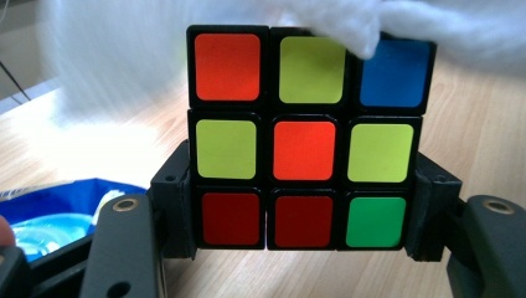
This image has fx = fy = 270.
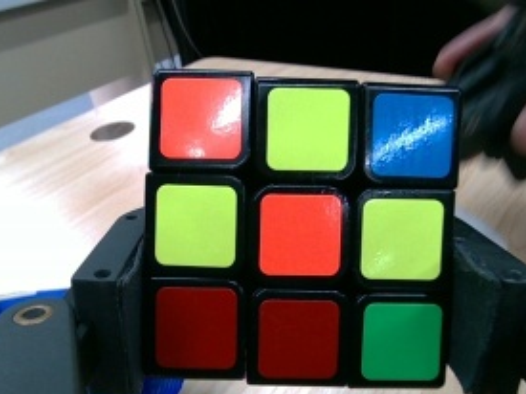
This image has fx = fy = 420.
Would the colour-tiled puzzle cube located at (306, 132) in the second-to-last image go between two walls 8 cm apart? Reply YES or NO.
YES.
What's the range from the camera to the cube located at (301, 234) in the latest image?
7.9 cm.
